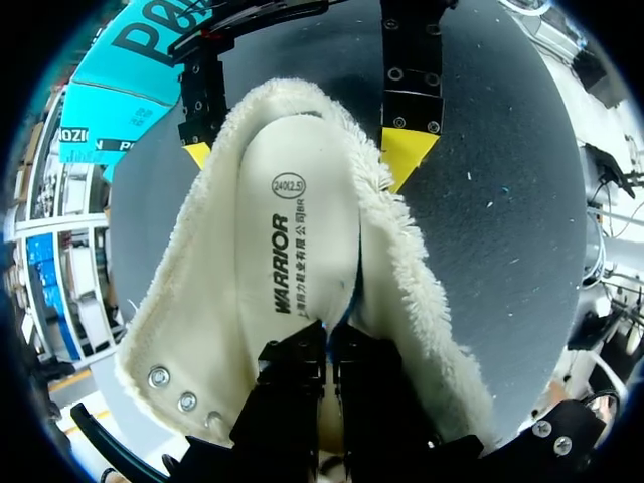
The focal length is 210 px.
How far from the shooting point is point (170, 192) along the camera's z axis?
0.514ft

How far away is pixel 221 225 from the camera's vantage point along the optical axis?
3.58 inches

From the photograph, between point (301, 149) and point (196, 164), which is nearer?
point (301, 149)

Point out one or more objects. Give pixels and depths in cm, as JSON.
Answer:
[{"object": "insole", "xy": [293, 231], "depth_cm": 9.4}]

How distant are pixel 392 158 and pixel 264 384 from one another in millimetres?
90

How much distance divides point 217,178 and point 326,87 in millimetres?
86

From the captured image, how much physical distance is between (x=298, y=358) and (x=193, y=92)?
0.415 feet

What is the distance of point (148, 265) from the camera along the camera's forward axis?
0.601ft

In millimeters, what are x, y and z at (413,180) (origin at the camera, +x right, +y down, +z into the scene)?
(43, -33, 97)

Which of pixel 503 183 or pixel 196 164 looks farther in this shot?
pixel 196 164

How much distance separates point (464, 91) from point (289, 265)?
14.1 cm

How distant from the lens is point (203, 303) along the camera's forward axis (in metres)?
0.079

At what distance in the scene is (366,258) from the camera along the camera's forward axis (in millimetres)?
86

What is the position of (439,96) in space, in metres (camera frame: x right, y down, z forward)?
(0.035, -0.047, 0.047)

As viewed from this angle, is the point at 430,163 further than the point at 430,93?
Yes

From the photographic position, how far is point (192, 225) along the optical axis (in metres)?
0.074

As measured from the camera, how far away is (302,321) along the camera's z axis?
0.330ft

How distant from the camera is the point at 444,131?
89mm
